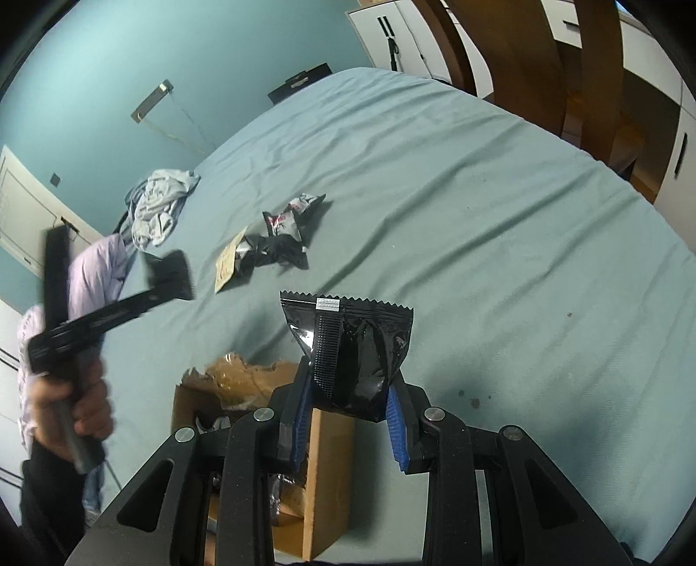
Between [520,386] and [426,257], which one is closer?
[520,386]

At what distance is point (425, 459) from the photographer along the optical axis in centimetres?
6.3

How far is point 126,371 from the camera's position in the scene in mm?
433

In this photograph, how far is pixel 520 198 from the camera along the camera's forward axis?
0.801ft

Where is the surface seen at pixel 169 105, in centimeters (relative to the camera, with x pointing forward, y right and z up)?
(110.6, -114.7, 122.1)

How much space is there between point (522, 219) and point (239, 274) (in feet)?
1.249

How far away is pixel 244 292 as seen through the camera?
361mm

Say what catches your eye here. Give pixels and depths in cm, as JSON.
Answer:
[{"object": "open brown cardboard box", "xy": [260, 392], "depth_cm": 19.4}]

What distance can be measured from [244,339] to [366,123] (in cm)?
43.7

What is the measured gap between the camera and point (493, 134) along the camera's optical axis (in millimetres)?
302

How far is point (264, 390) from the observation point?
0.193 m

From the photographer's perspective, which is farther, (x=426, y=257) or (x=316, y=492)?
(x=426, y=257)

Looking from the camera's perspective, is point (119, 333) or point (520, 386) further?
point (119, 333)

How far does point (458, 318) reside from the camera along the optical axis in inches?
8.91

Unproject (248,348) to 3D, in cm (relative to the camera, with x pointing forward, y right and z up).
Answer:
(31.2, -12.3, -6.5)

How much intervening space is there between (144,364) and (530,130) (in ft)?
2.604

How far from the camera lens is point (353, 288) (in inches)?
11.29

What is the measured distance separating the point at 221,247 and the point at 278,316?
0.220 m
